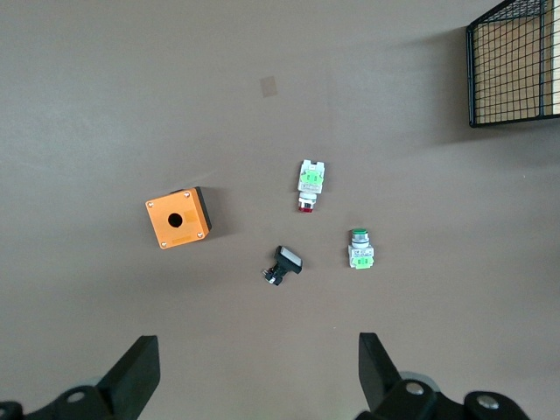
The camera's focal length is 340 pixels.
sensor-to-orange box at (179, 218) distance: 0.51 metres.
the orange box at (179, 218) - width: 0.08 metres.
